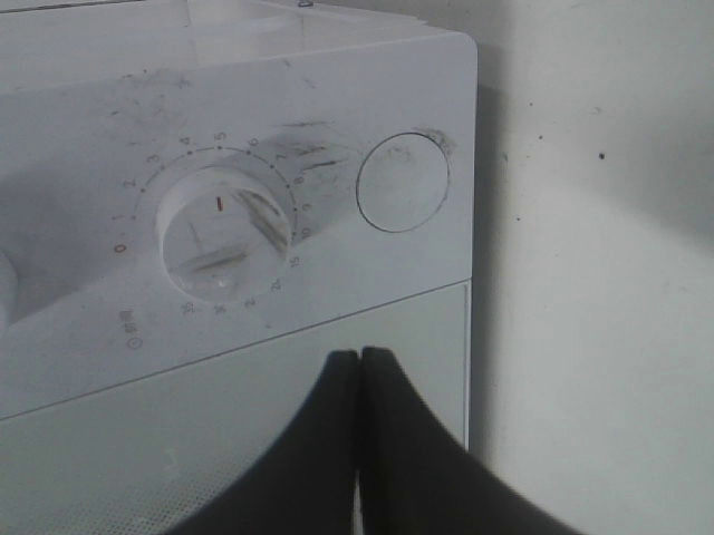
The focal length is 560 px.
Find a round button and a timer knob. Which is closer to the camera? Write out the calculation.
Round button: at (404, 182), depth ~ 19.0 cm
Timer knob: at (220, 239), depth ~ 15.5 cm
Compare the depths: 15.5 < 19.0
Answer: timer knob
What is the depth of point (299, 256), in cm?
18.6
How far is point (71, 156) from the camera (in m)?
0.148
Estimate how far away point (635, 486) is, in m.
0.187
